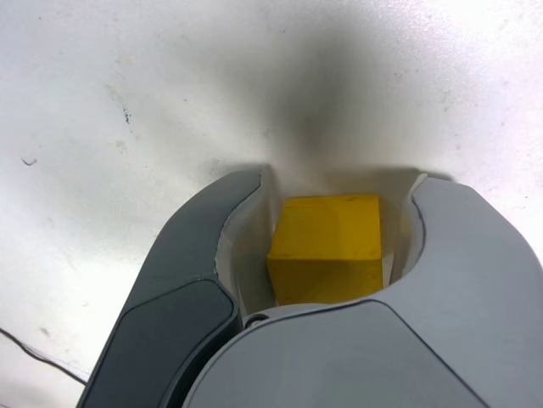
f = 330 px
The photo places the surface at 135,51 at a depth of 0.13m.
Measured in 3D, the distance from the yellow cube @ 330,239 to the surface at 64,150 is 0.14m.
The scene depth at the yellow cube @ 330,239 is 0.12m.
